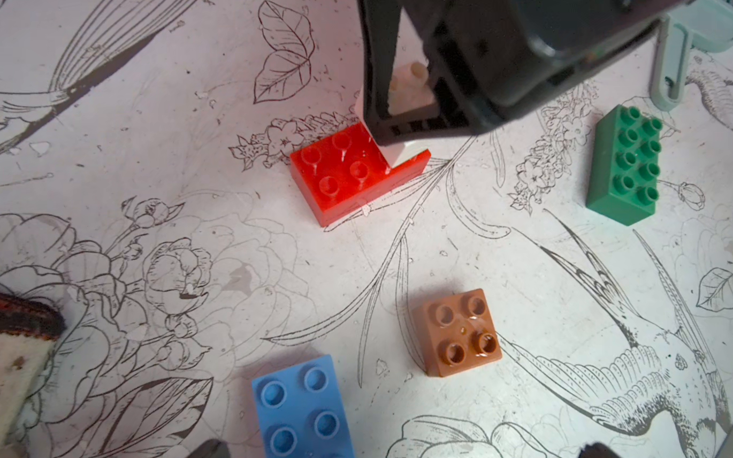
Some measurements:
Query: What's the distance from my viewpoint to pixel <654, 352> in cm? A rough figure will do.
Result: about 19 cm
Query: Report the depth value at pixel <644, 277>. I need it in cm. A rough figure will do.
Result: about 20 cm
Query: Which is farther out, pixel <274, 235> or pixel <202, 384>?
Result: pixel <274, 235>
Query: distance camera pixel <225, 272>
I need it in cm. A rough figure will do.
Result: about 18 cm
Query: How far apart, point to point, are pixel <644, 277> and pixel <556, 329> in cm? A rough figure will do.
Result: about 7 cm
